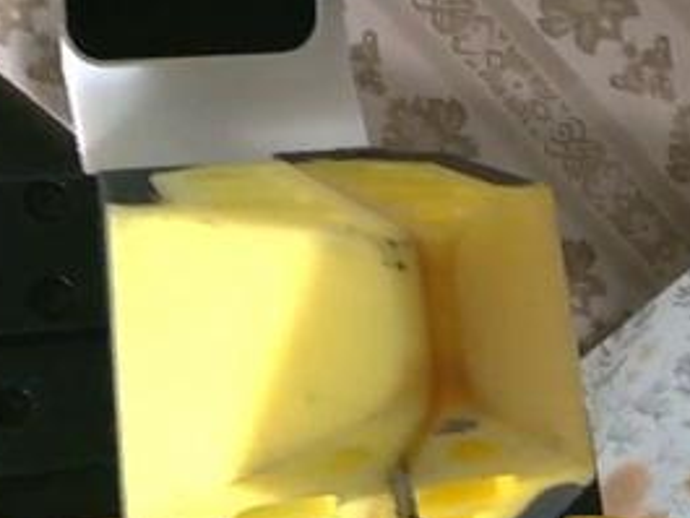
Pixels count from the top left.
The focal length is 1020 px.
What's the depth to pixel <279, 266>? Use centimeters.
9.2 centimeters

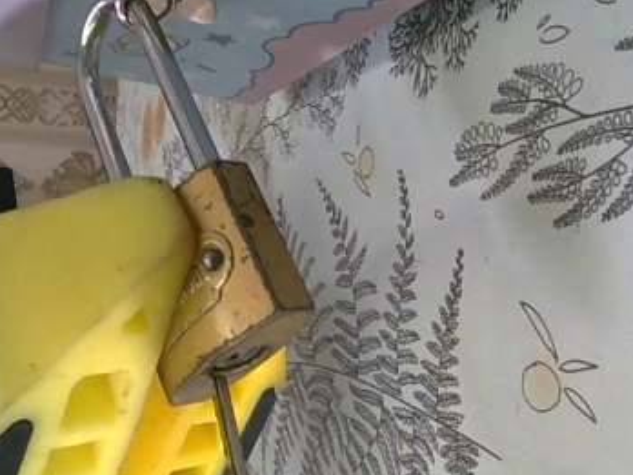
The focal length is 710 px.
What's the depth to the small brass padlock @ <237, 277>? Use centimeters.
9.8 centimeters

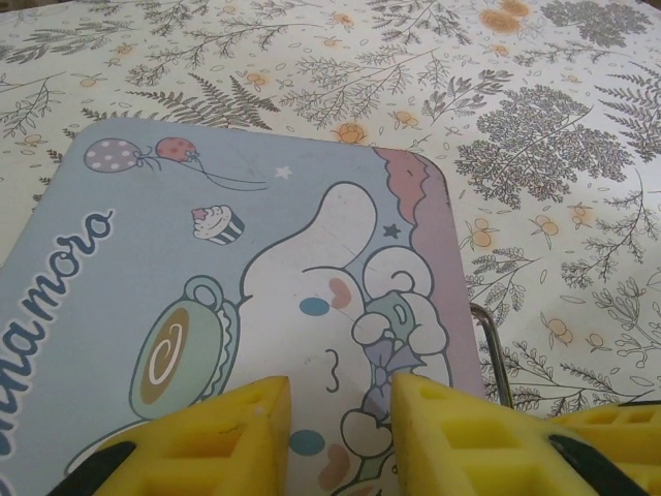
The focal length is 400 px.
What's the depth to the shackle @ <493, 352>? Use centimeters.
18.6 centimeters

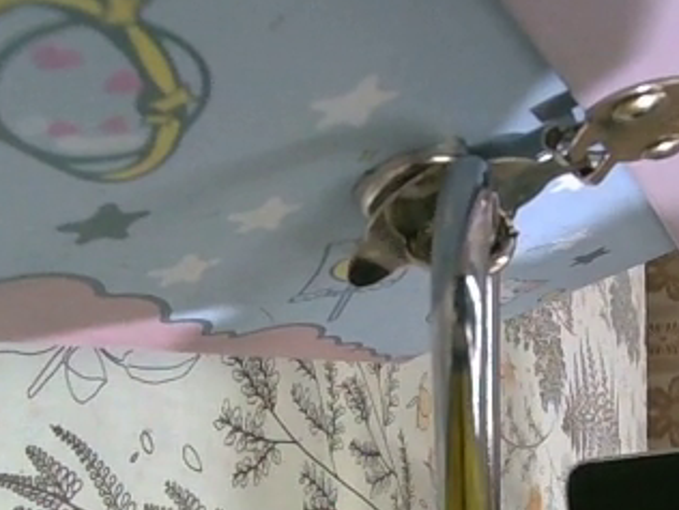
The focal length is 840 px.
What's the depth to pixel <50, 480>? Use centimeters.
13.7 centimeters

